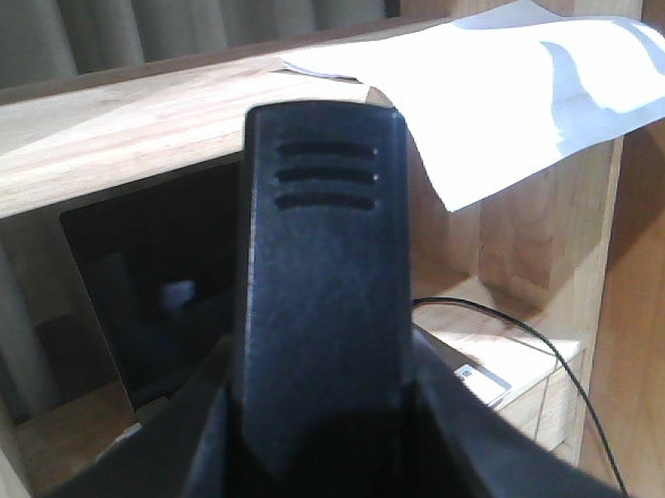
Of the black stapler @ x=322, y=244 and the spot at x=471, y=220, which has the smaller depth?
=> Looks like the black stapler @ x=322, y=244.
Of the spot at x=503, y=44 and the spot at x=355, y=86, which has the smaller depth?
=> Looks like the spot at x=355, y=86.
Of the spot at x=453, y=38 and the spot at x=486, y=83, which has the smaller depth?
=> Looks like the spot at x=486, y=83.
Of the spot at x=198, y=452 and the spot at x=523, y=55, which has the smaller depth?
=> Looks like the spot at x=198, y=452.
Calculate the distance from the black stapler @ x=322, y=244 to the spot at x=453, y=38.
=> The distance is about 418 mm.
I want to know how far the spot at x=355, y=86 is from the spot at x=471, y=220.
=> It comes to 415 mm.
Length of the straight line joining the spot at x=198, y=452 and the spot at x=503, y=44?
=> Approximately 396 mm.
